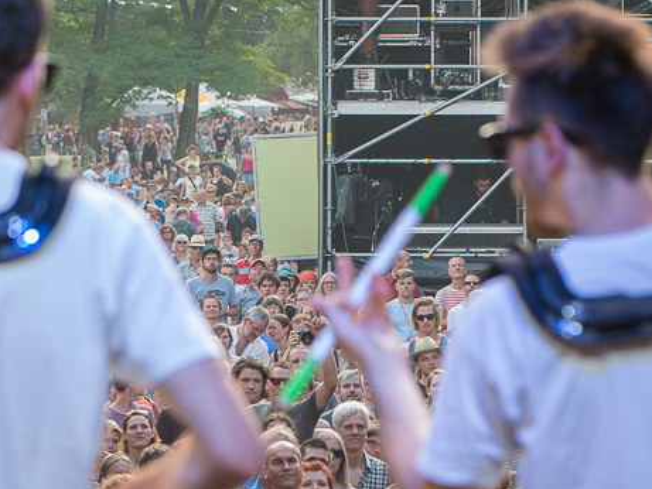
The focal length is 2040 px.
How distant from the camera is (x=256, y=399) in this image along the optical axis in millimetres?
12617

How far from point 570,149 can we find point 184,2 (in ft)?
141

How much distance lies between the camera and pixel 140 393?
1370cm

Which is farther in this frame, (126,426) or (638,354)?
(126,426)

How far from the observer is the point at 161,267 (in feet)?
8.54

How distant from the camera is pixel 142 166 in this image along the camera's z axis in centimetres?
5024

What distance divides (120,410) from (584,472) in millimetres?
10686

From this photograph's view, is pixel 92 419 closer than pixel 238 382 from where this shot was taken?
Yes

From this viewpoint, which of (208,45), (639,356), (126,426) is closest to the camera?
(639,356)

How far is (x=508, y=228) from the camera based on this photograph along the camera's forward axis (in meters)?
19.5

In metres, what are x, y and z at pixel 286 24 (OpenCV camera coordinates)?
(-1.00, -5.67, 53.14)

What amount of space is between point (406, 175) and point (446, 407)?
17427 millimetres

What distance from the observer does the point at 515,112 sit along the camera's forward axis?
2668 mm

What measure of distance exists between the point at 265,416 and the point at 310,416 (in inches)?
29.9

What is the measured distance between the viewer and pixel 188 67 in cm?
4333

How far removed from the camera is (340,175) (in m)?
19.5

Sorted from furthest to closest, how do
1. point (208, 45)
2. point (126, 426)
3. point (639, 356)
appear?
point (208, 45) > point (126, 426) > point (639, 356)

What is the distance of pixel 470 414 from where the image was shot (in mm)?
2639

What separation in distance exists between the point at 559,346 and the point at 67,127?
6065 centimetres

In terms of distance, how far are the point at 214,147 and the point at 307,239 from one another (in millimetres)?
38816

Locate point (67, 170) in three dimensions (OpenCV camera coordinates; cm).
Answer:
(-34, -10, 275)

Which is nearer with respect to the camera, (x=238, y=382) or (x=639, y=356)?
(x=639, y=356)

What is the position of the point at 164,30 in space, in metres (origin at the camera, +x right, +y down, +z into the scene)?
(-3.47, -4.64, 44.96)
